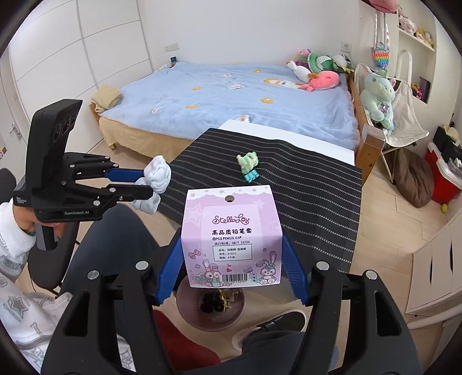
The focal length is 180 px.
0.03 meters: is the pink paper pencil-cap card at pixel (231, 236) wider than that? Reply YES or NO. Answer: YES
